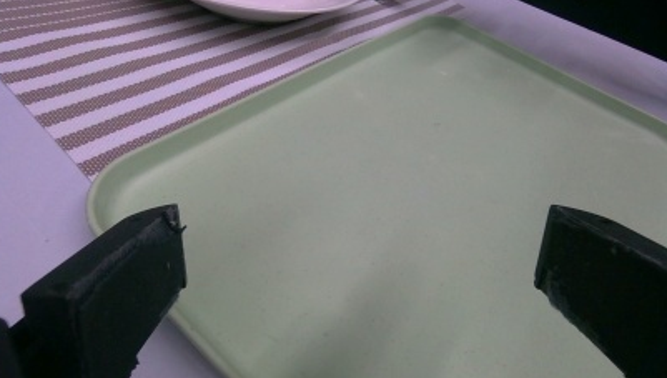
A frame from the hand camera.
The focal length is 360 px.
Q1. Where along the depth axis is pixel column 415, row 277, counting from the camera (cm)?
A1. 17.6

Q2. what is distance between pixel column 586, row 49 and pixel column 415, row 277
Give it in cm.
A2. 42.2

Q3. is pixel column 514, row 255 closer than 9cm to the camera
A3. No.

